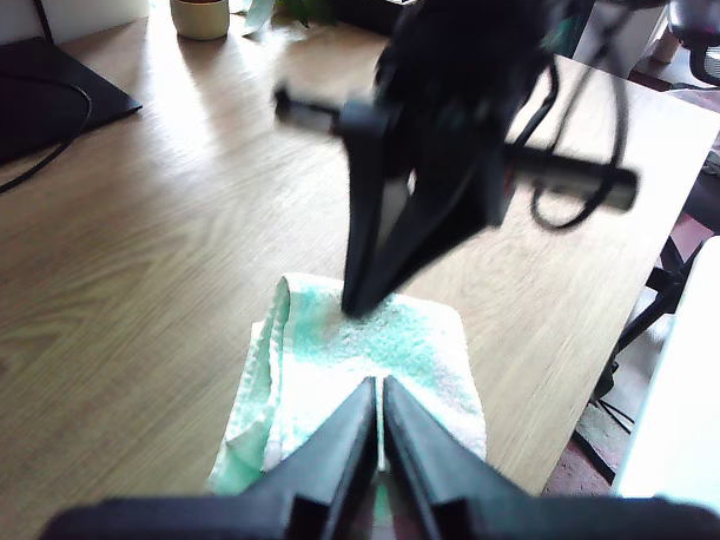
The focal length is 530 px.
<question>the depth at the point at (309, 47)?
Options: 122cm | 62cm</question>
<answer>62cm</answer>
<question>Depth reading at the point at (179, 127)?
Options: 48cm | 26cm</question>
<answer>48cm</answer>
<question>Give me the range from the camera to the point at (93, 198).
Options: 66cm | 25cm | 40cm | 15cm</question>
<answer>40cm</answer>
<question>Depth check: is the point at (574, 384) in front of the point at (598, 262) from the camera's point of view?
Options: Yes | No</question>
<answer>Yes</answer>
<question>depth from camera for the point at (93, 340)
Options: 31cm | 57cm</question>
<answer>31cm</answer>
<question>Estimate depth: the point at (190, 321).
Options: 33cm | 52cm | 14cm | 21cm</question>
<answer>33cm</answer>
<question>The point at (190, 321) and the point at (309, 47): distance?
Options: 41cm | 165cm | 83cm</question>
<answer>41cm</answer>
